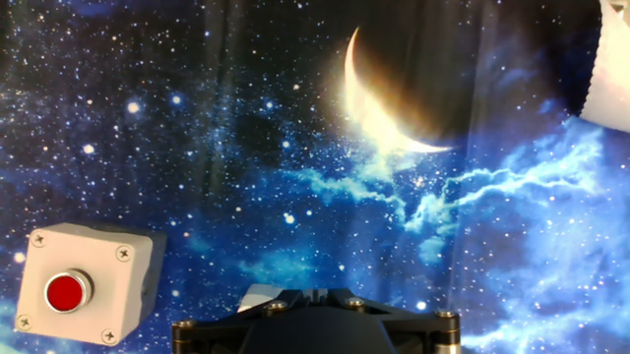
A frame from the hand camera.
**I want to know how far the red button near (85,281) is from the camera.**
About 12.1 in from the camera.

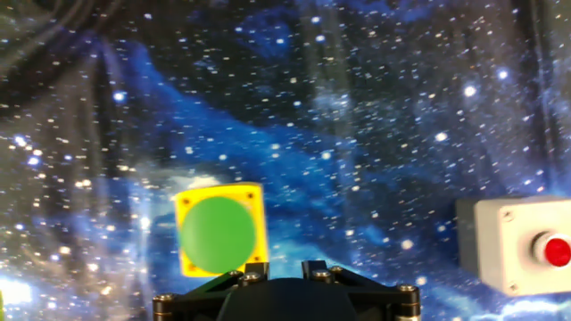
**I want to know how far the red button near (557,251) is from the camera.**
About 13.2 in from the camera.

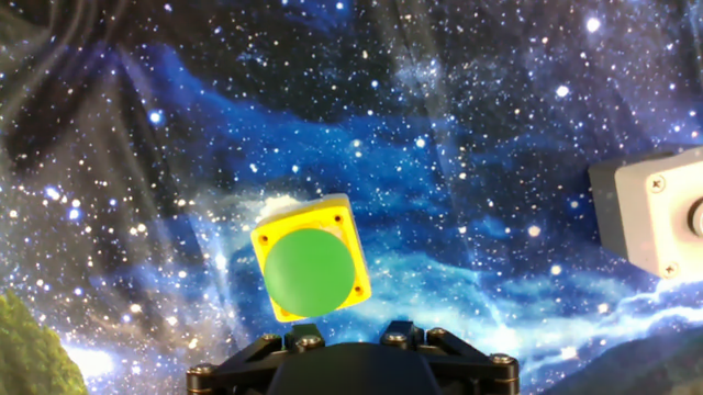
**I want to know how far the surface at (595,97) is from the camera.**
About 15.5 in from the camera.

